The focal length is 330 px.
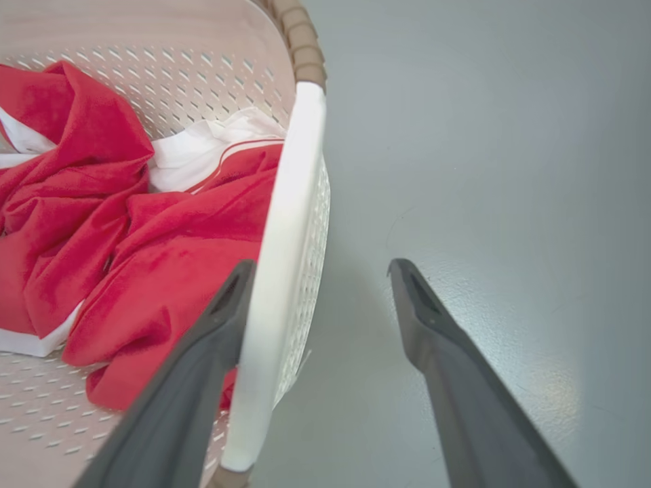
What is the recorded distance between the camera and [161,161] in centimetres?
23.8

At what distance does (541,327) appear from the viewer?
7.89 inches

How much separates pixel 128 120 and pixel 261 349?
0.673 feet

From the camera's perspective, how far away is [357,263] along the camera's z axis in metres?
0.223

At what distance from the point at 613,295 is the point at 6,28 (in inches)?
15.08

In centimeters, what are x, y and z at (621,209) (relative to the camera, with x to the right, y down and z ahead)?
(18.0, -2.1, 20.4)

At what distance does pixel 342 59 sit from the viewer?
0.826 ft

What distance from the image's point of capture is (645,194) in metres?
0.203

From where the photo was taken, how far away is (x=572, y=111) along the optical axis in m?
0.219

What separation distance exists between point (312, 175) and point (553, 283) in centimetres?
18.5

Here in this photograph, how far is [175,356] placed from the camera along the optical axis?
0.067 meters

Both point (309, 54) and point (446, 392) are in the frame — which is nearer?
point (446, 392)

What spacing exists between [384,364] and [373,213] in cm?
9.8

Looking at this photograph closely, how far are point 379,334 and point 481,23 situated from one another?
23.3 cm

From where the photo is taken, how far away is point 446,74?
0.238 meters

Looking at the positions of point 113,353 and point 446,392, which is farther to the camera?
point 113,353

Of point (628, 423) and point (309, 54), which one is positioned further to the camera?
point (628, 423)

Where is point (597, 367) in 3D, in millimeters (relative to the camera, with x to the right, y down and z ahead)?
(155, 70, 192)

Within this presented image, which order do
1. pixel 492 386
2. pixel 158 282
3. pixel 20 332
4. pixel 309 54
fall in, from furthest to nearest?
pixel 20 332
pixel 158 282
pixel 309 54
pixel 492 386

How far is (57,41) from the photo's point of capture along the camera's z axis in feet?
0.591

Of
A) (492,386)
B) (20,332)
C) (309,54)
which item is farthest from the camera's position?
(20,332)

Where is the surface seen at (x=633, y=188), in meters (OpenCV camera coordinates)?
(0.189, -0.034, 0.205)

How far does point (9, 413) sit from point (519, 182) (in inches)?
13.03
